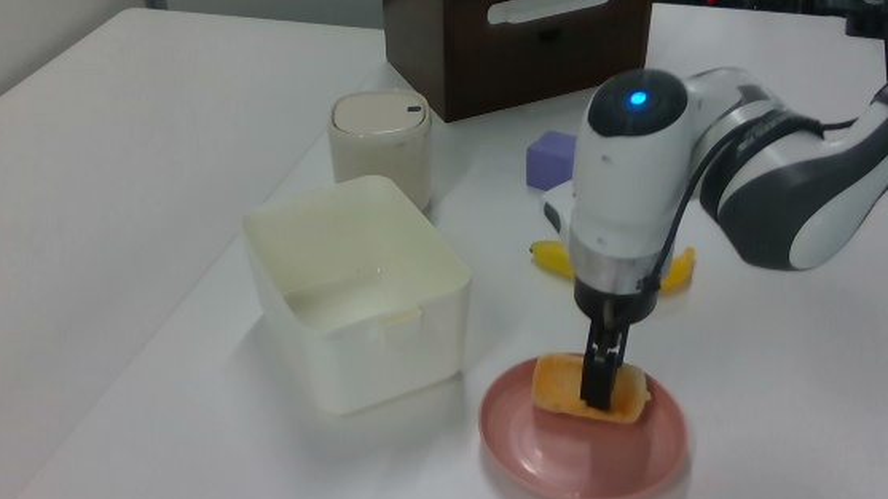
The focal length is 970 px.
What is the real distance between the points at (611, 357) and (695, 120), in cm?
23.6
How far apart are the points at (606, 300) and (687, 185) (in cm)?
12.6
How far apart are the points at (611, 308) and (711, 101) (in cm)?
20.5
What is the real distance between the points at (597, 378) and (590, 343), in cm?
4.2
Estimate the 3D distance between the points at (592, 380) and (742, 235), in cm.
22.1
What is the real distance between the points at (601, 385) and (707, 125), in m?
0.260
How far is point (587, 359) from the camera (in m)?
0.863
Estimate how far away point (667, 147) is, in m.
0.701
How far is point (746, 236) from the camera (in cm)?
70.8
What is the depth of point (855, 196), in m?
0.686
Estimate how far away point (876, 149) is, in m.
0.678
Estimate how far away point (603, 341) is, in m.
0.874
